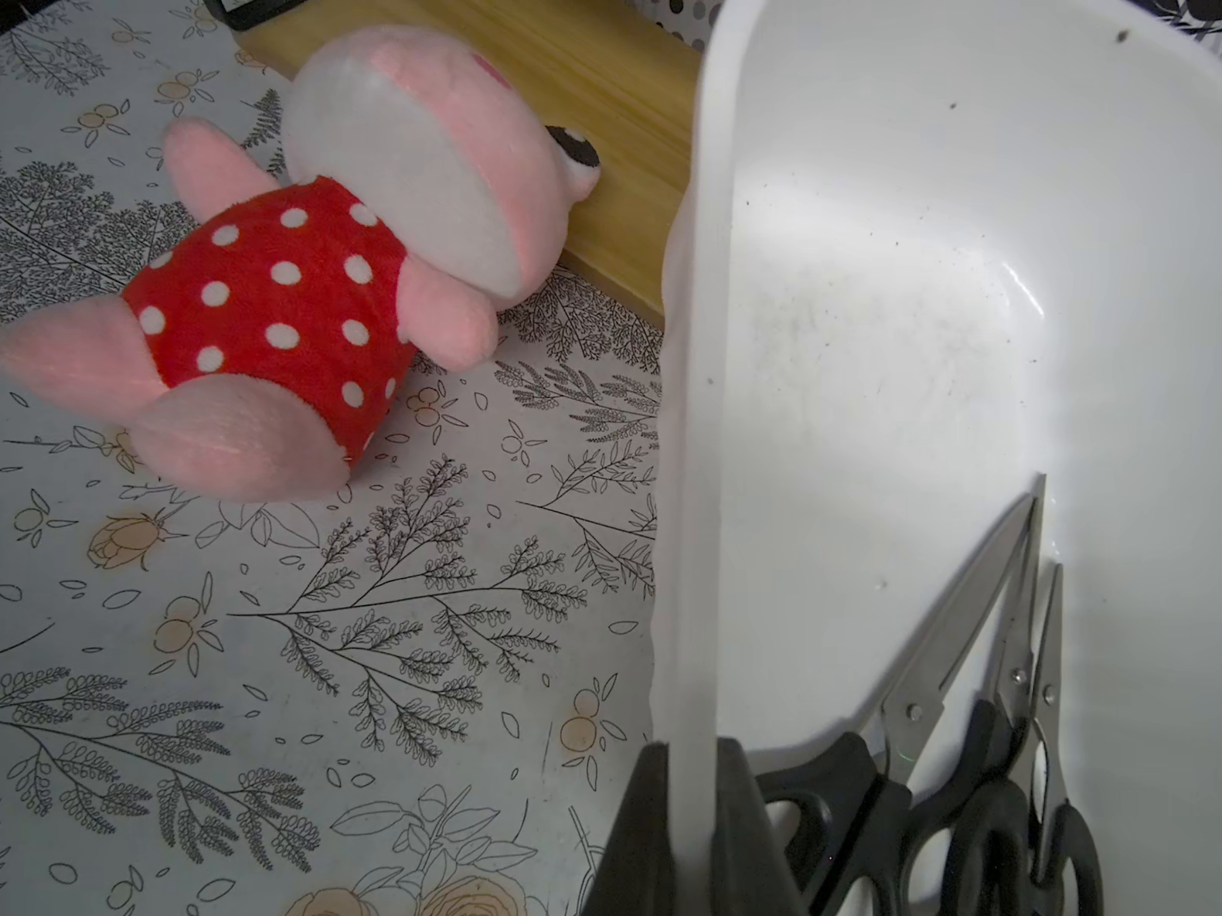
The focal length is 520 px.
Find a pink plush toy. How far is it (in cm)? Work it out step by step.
Position in the image: (248, 352)
Edges: (143, 460), (484, 59)
Size in pixels = √((484 − 143)² + (460 − 59)²) = 526 px
Actual size ≈ 15.8 cm
Distance = focal length × actual size / size in pixels = 520 × 15.8 / 526 = 15.6 cm
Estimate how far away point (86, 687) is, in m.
0.160
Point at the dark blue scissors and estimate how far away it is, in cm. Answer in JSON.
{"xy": [861, 835], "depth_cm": 12.7}
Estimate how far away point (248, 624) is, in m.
0.176
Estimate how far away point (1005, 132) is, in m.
0.138
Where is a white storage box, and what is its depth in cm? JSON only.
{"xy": [990, 272], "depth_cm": 16.8}
